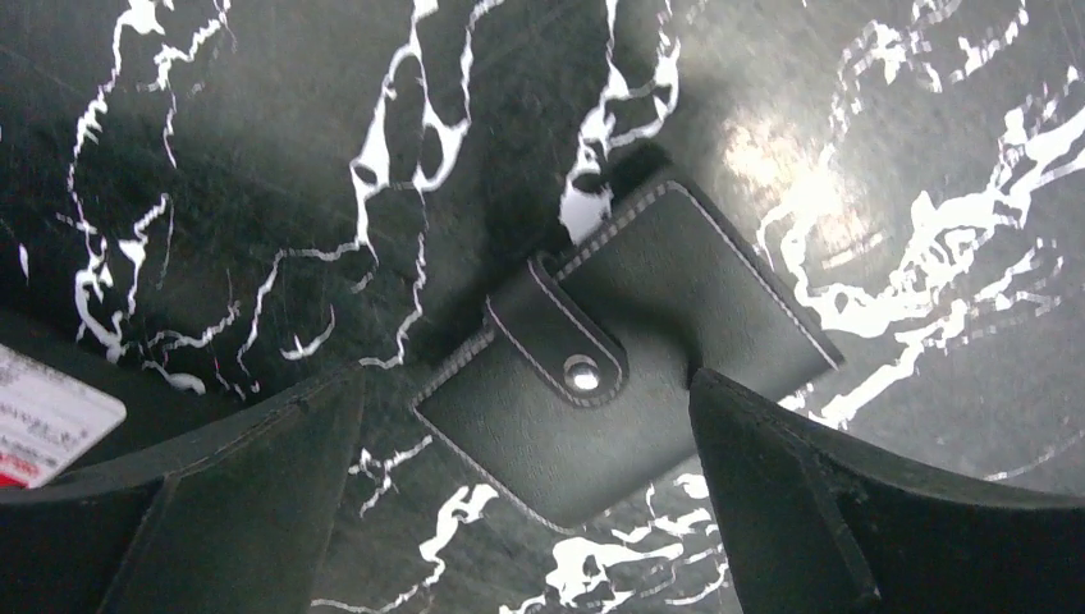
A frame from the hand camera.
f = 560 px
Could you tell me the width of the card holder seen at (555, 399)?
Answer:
I'd estimate 10.3 cm.
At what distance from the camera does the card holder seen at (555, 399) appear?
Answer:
16.2 cm, roughly.
